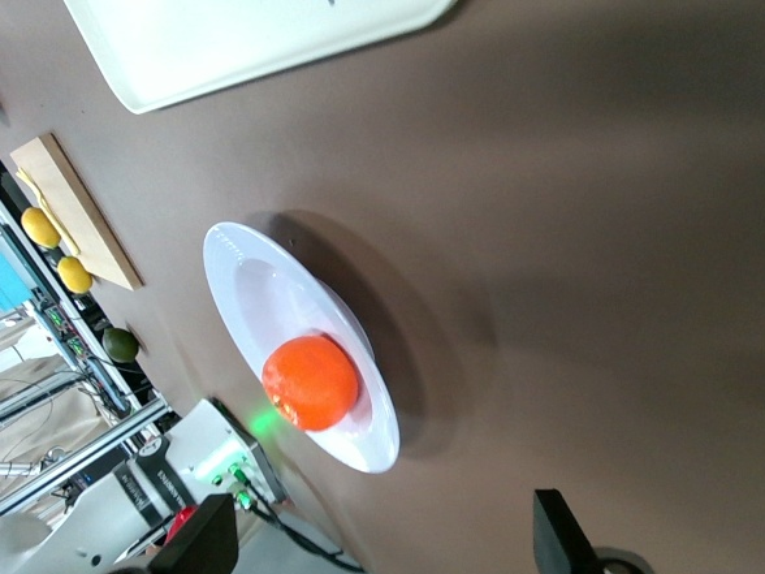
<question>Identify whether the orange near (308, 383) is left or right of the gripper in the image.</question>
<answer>Left</answer>
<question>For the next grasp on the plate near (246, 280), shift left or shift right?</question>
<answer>Left</answer>
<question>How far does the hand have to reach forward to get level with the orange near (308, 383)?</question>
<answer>19.2 centimeters</answer>
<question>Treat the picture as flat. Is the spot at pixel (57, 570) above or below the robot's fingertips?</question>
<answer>Below</answer>
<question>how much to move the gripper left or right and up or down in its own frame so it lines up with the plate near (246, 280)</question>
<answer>Left by 12.5 centimeters; up by 5.9 centimeters</answer>
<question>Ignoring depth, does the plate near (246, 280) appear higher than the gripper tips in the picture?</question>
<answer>Yes</answer>
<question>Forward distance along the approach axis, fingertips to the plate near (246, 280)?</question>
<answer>24.7 centimeters</answer>
